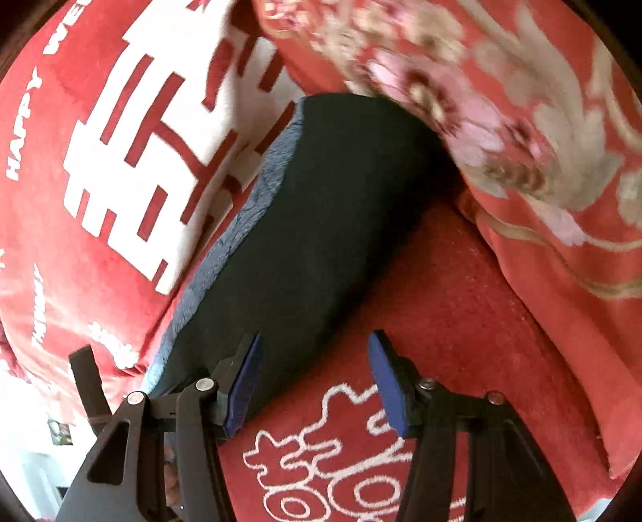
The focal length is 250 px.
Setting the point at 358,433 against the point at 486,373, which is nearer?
the point at 486,373

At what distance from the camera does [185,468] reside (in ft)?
0.133

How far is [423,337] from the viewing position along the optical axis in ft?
0.397

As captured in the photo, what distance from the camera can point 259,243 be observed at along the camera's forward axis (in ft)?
0.640

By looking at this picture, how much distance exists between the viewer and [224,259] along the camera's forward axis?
0.223 meters

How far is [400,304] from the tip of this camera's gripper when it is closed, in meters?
0.050

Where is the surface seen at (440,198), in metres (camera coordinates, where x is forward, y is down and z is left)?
(0.130, -0.045, -0.074)

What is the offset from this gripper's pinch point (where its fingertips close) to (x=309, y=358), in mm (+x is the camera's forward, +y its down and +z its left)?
(29, 20, 6)

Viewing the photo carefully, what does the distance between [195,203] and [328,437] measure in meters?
0.267

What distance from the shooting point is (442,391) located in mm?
71

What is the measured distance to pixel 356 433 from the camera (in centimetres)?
12.6

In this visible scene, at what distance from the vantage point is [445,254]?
0.405 ft

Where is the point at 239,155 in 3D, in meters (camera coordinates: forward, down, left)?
(0.245, -0.131, 0.086)

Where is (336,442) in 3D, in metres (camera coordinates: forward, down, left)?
(0.131, 0.107, -0.013)

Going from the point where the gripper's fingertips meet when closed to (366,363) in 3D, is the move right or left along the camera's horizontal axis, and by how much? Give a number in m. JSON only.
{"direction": "right", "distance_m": 0.028}

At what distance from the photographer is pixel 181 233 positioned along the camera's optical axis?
10.81 inches

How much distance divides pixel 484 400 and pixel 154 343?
502 mm

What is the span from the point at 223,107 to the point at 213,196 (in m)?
0.104

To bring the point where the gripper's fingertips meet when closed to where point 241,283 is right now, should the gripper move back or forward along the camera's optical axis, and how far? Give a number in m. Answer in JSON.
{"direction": "forward", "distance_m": 0.074}

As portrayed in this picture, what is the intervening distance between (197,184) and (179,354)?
0.651ft

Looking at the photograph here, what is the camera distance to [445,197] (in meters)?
0.128

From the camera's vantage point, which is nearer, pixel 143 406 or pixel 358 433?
pixel 143 406

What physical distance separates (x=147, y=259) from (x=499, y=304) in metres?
0.376

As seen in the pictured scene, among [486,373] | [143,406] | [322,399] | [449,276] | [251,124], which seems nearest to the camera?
[143,406]

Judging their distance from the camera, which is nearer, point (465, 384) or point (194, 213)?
point (465, 384)

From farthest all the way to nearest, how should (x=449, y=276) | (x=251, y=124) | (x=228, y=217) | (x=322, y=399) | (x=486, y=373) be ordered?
(x=228, y=217)
(x=251, y=124)
(x=322, y=399)
(x=449, y=276)
(x=486, y=373)

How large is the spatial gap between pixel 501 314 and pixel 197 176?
29.3cm
